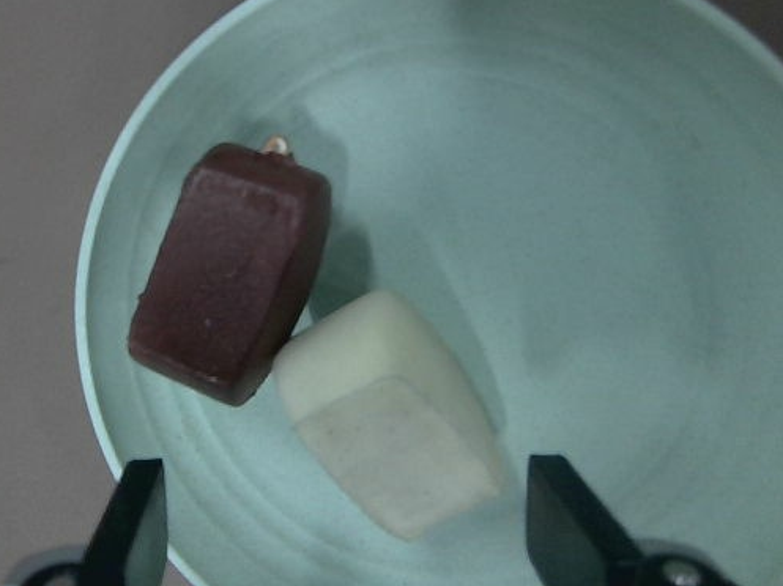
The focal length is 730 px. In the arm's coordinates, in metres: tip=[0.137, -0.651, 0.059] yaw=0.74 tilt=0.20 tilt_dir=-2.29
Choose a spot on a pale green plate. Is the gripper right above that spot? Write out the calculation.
Pale green plate: pixel (545, 134)
Spot straight below the gripper: (347, 468)
Error right in the image ≈ 0.048 m
Error up in the image ≈ 0.076 m
Image right, in the arm's axes = (cos(yaw), sin(yaw)) = (cos(0.74), sin(0.74)) = (0.738, 0.674)
Image up, in the arm's axes = (-sin(yaw), cos(yaw)) = (-0.674, 0.738)
Move = error right × image right + error up × image up = 0.048 × (0.738, 0.674) + 0.076 × (-0.674, 0.738) = (-0.016, 0.088) m
New position = tip + move = (0.137, -0.651) + (-0.016, 0.088) = (0.121, -0.563) m
Length of the move = √((-0.016)² + 0.088²) = 0.089 m
Lined up (within 0.02 m)? 0.089 ≥ 0.02, so no
